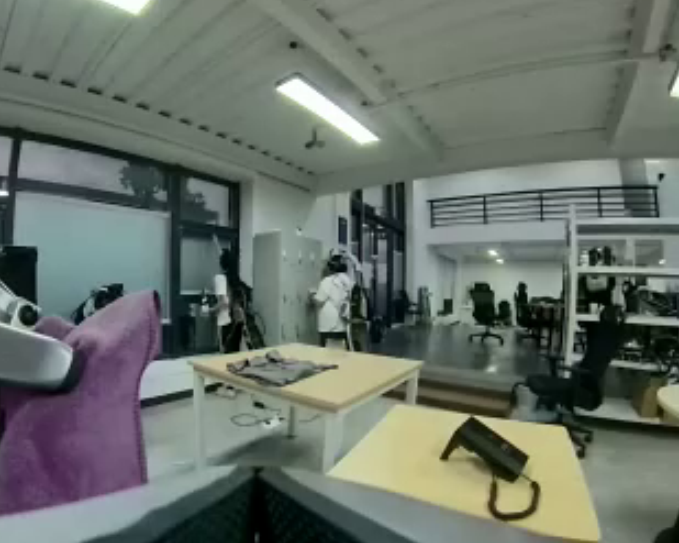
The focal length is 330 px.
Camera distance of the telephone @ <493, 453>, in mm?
666 millimetres
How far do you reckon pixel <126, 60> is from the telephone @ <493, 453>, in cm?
269.6 centimetres
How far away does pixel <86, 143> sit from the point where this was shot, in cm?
221.9 centimetres
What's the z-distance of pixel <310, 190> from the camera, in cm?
432.9 centimetres
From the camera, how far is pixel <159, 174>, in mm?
2849 millimetres
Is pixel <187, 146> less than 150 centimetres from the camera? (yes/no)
no
